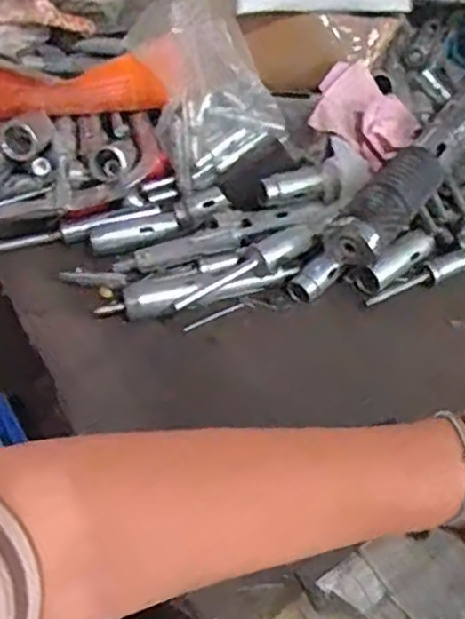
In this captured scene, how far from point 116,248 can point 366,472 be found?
0.296 m

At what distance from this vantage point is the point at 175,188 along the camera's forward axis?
587mm

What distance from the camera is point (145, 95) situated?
0.554 metres

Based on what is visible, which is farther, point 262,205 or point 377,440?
point 262,205

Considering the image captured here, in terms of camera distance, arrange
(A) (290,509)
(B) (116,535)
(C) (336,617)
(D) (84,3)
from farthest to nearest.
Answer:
(D) (84,3) → (C) (336,617) → (A) (290,509) → (B) (116,535)

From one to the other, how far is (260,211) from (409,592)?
30.0 cm

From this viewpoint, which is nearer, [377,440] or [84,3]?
[377,440]

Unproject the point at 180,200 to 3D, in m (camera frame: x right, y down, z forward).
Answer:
(-0.042, -0.087, 0.570)

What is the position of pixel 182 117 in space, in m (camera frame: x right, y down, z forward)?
(-0.039, -0.150, 0.560)

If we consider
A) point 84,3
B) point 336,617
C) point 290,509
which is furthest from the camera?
point 84,3

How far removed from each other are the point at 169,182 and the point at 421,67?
252 mm

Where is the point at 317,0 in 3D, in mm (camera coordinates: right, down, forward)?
(71, -254, 588)

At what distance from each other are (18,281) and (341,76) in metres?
0.306

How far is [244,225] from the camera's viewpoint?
0.544 meters

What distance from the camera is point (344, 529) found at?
33.8cm

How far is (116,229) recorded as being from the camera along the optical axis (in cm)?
55.6

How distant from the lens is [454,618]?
37.9cm

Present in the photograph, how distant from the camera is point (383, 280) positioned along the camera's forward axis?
1.689 ft

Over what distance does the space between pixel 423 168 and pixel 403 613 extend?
0.317 m

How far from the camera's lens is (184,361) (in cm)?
50.8

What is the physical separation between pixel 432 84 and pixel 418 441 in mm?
398

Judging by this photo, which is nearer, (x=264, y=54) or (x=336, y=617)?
(x=336, y=617)

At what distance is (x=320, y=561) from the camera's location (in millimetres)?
400
